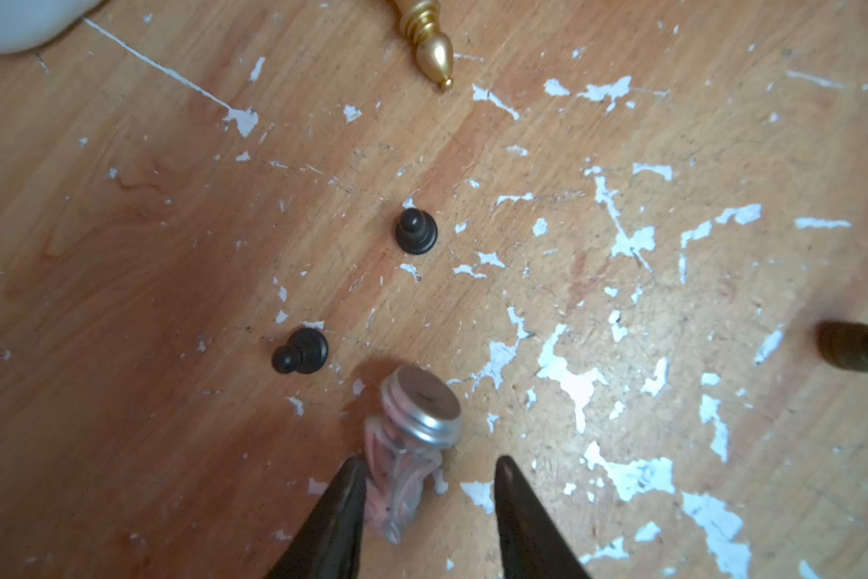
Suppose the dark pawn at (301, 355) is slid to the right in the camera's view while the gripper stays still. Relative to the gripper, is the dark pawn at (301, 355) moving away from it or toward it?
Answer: Toward it
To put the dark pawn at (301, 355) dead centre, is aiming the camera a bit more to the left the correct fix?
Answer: Yes
